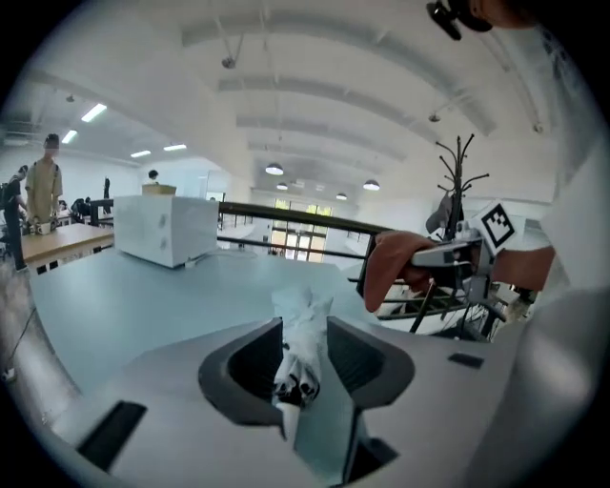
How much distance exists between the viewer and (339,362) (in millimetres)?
88

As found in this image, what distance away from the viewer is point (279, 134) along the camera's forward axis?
3.843m

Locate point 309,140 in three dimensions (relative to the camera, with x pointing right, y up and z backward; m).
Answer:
(0.163, 3.364, -3.997)

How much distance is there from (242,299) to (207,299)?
9.9cm

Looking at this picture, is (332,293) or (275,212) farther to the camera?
(275,212)

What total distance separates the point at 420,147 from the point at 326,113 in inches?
113.72

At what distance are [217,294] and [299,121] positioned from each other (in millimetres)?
4769

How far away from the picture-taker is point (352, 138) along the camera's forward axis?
3.627 m

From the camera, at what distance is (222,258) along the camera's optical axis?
0.634m

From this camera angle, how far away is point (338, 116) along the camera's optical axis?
2.991 m

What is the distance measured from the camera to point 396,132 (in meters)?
2.873

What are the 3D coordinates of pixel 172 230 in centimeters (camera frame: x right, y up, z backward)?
(-45.8, 5.4, -39.9)

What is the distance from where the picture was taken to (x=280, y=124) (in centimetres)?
345.7

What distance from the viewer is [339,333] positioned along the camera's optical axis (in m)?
0.092

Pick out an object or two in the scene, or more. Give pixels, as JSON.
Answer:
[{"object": "umbrella", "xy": [299, 334]}]

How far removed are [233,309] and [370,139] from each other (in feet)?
16.512

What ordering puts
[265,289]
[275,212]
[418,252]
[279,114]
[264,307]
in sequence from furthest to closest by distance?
1. [279,114]
2. [275,212]
3. [265,289]
4. [264,307]
5. [418,252]

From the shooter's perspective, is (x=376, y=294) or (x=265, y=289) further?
(x=265, y=289)
